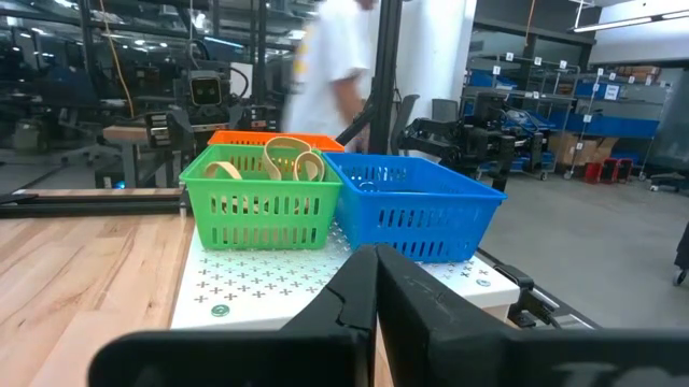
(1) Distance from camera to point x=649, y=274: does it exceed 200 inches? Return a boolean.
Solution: false
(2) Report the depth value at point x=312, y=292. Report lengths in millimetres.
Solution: around 212 millimetres
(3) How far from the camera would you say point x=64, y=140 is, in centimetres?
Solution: around 407.0 centimetres
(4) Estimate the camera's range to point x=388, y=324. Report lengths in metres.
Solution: around 0.085 metres
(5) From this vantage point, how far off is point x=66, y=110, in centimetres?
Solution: around 395.5 centimetres
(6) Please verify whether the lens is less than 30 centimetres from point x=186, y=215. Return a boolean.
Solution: false
